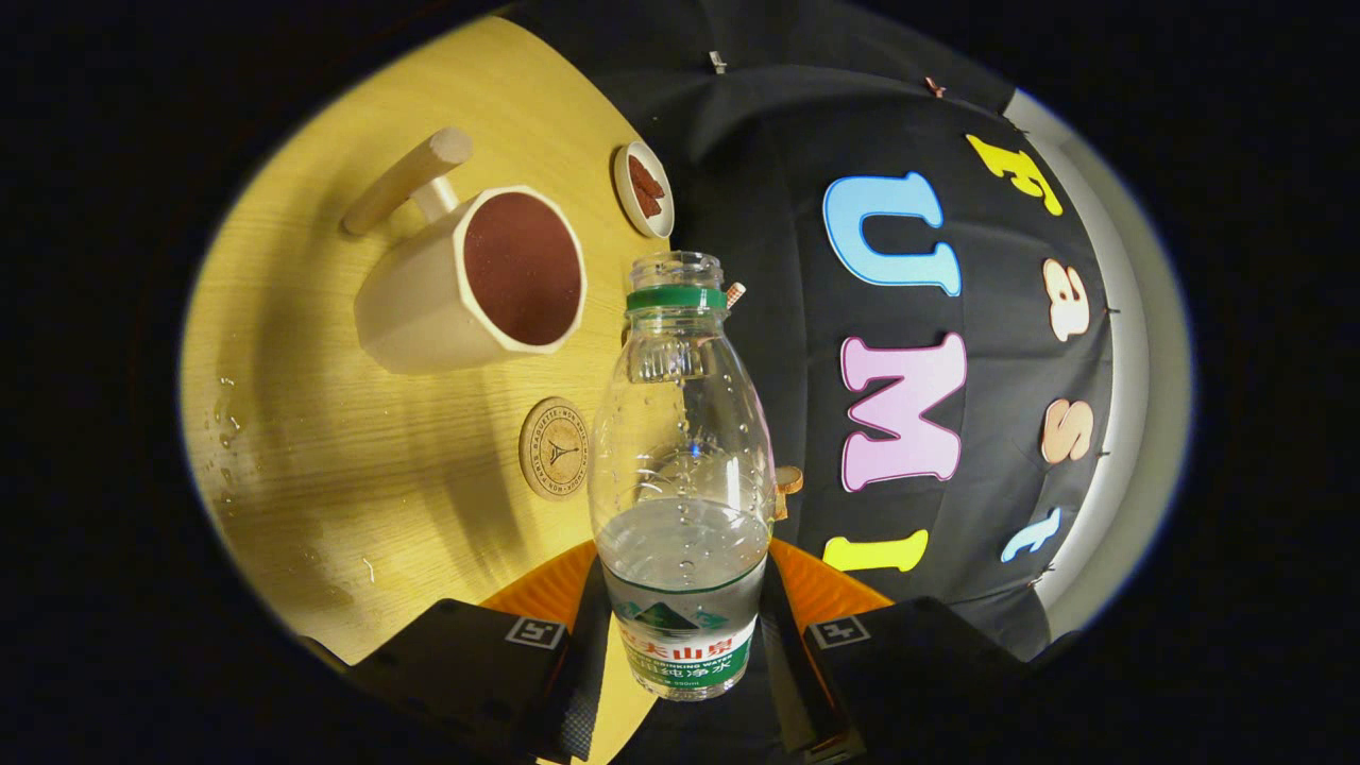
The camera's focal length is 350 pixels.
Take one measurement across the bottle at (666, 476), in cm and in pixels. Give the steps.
True span ≈ 5.6 cm
Edge pixels: (589, 476), (772, 476)
Span in the image = 772 - 589 = 183 px
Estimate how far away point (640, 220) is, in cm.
44.0
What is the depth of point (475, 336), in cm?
9.4
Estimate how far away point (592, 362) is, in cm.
34.2
